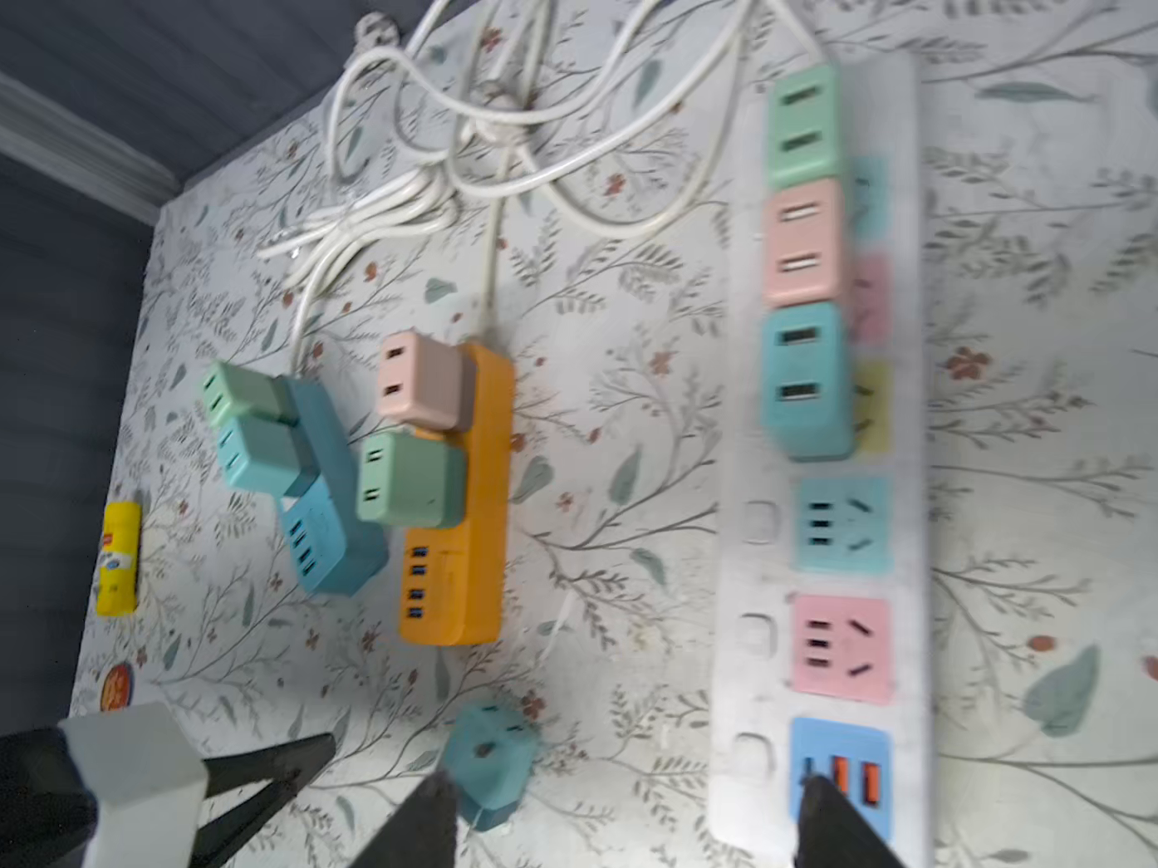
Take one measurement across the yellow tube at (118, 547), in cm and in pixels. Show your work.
True size ~ 9.9 cm
Endpoints: (115, 617), (121, 502)
Apparent size = sqrt((121 - 115)**2 + (617 - 502)**2) = 115 px
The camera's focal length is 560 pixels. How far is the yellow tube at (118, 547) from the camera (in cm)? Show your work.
Depth = focal length * true size / apparent size = 560 * 9.9 / 115 = 48.2 cm
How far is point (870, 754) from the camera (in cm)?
19.3
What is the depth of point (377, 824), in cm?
33.3
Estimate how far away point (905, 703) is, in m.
0.190
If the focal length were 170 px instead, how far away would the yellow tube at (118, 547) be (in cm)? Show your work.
Depth = focal length * true size / apparent size = 170 * 9.9 / 115 = 14.6 cm
